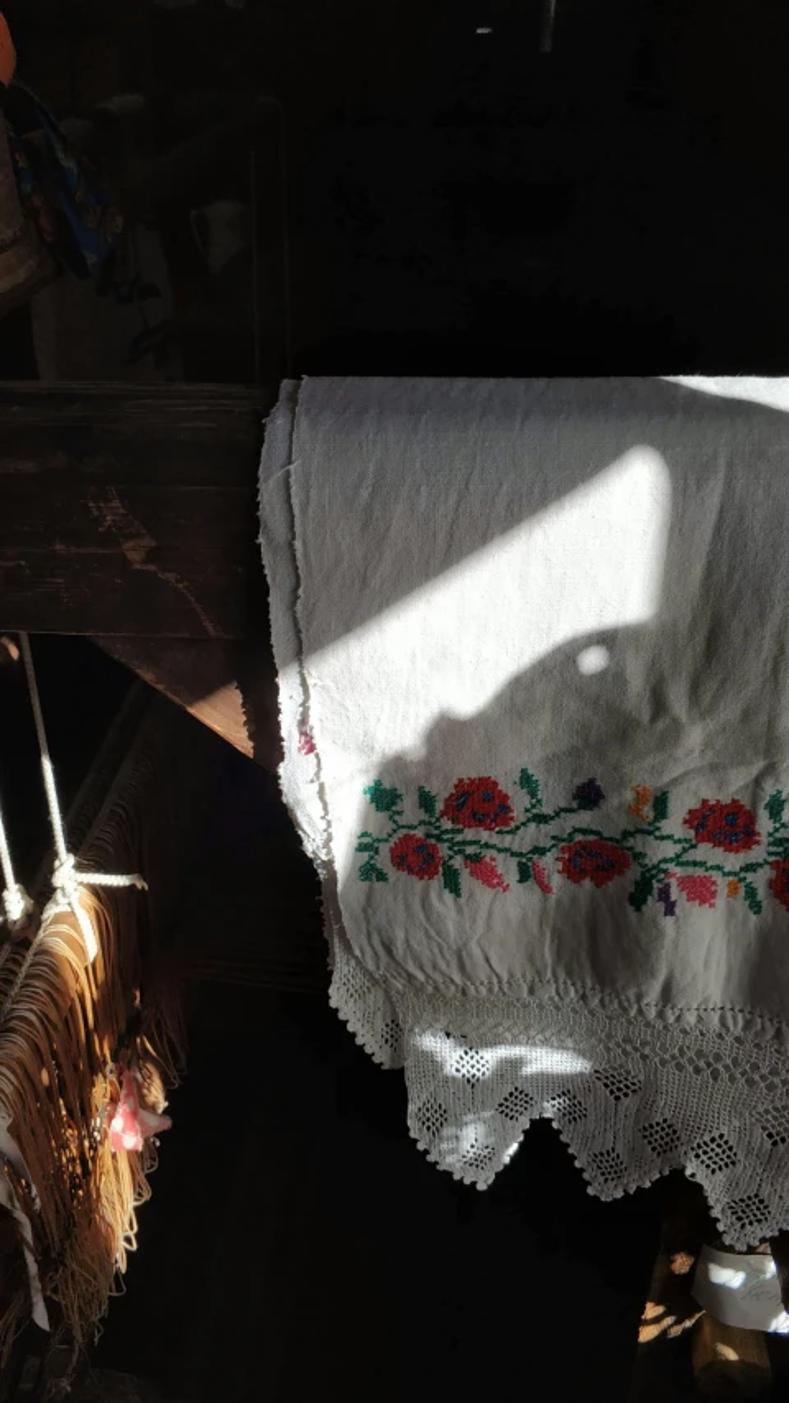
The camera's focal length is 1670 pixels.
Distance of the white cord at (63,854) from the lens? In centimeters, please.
94.5
